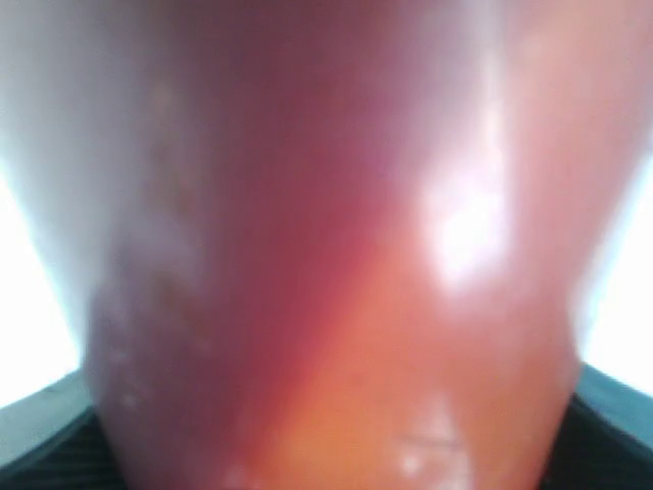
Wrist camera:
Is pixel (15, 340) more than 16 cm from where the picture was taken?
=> Yes
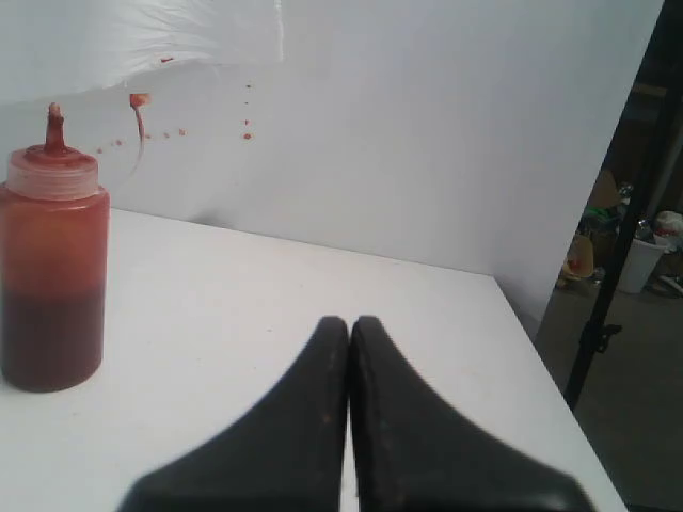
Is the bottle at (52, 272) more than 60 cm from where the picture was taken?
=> No
